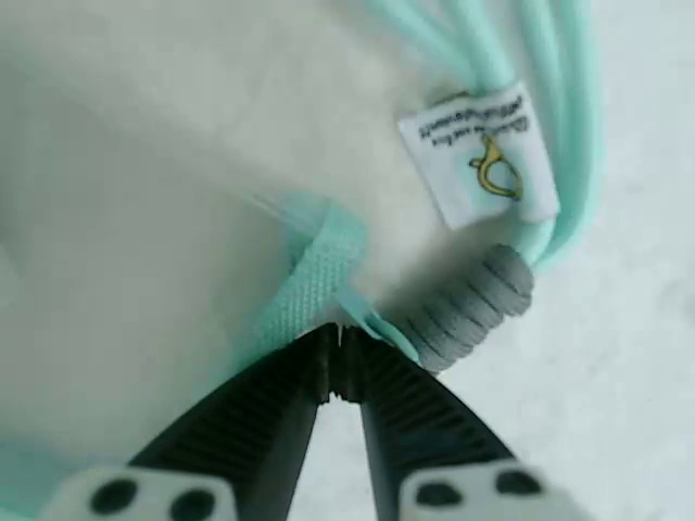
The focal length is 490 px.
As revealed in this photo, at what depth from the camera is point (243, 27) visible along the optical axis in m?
0.120

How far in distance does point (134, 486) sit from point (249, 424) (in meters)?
0.024

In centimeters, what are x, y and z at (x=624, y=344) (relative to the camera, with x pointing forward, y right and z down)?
(14.8, 8.1, 2.5)

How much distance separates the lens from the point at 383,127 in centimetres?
12.8

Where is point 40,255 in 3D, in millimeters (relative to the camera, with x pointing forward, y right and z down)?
(138, -89, -1)

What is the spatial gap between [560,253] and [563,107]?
0.039 m

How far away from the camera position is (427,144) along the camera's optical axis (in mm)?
129

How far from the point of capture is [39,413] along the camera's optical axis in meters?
0.156

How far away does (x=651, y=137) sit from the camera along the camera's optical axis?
128 mm

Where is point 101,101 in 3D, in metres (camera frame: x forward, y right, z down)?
(0.125, -0.065, -0.040)

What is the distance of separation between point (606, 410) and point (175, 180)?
0.483 ft

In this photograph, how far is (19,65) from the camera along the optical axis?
0.122 meters

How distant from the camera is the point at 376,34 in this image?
120mm

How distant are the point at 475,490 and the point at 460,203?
8.0 cm

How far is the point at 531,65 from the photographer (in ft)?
0.410

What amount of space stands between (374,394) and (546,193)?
68 millimetres

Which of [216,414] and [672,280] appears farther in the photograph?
[672,280]

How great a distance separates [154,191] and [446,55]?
3.31 inches

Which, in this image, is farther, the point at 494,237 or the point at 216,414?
the point at 494,237

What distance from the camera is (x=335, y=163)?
0.131 m
